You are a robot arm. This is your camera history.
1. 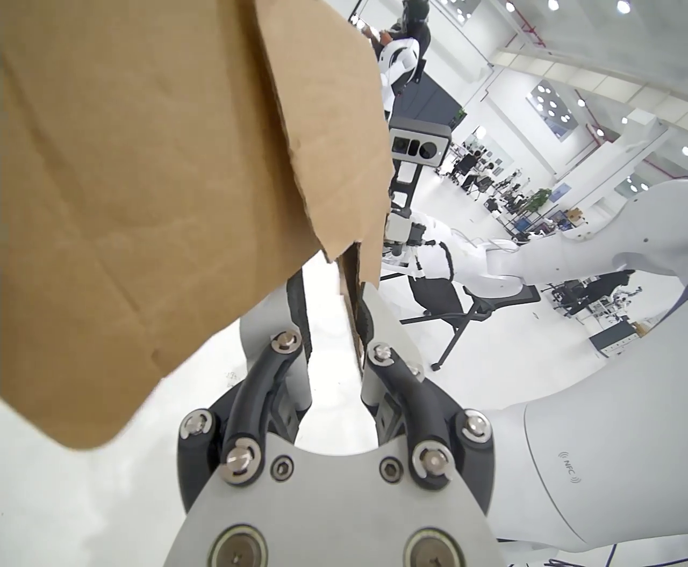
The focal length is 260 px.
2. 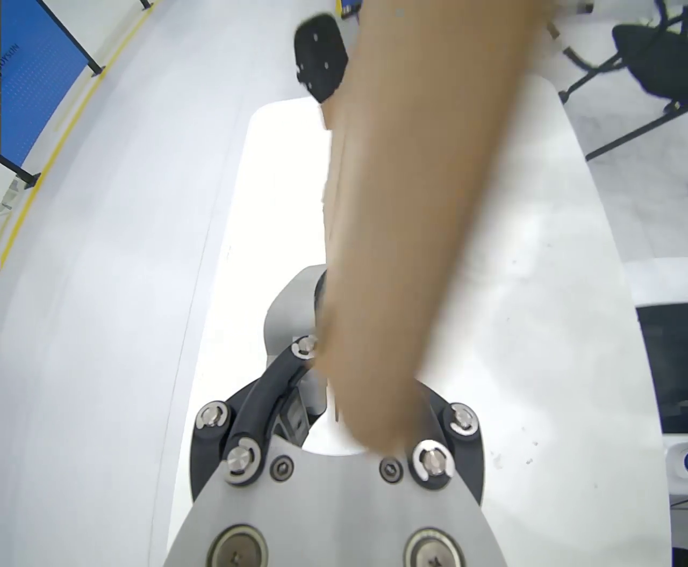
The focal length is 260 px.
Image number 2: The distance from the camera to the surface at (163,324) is 122.2 centimeters.
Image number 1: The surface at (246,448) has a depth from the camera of 6.1 centimeters.
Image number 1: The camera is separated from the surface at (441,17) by 515.4 centimeters.
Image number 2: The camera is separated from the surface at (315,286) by 11.3 centimeters.
